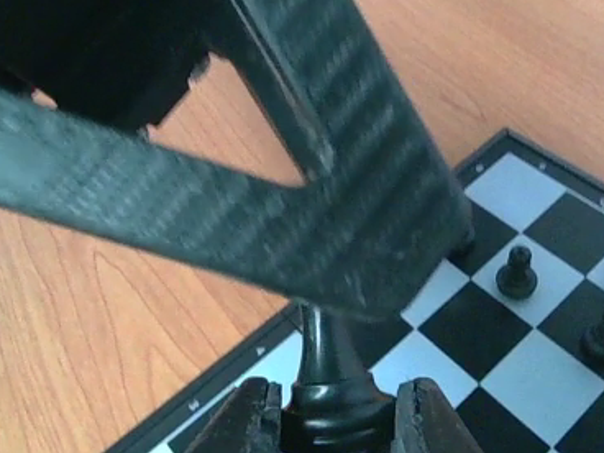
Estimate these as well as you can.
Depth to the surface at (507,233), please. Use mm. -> 267 millimetres
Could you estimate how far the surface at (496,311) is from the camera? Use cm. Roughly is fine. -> 25 centimetres
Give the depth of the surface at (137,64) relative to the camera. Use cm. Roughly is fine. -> 12 centimetres
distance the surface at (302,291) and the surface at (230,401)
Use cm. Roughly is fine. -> 3 centimetres
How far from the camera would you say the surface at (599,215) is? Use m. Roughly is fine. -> 0.26 metres
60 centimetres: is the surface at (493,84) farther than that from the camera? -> no
